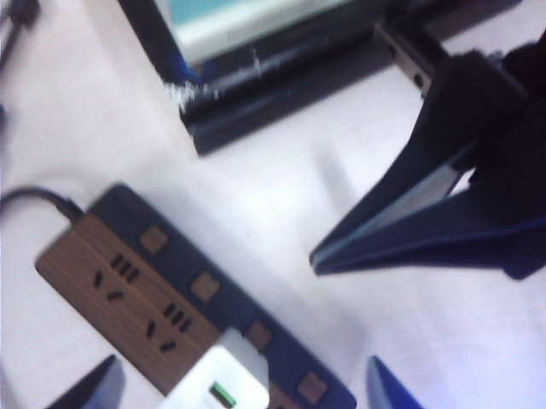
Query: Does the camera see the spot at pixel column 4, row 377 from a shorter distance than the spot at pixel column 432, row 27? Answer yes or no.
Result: Yes
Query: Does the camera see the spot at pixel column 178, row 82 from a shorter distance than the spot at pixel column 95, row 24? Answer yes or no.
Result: Yes
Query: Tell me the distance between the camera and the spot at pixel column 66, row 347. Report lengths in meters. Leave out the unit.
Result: 0.248
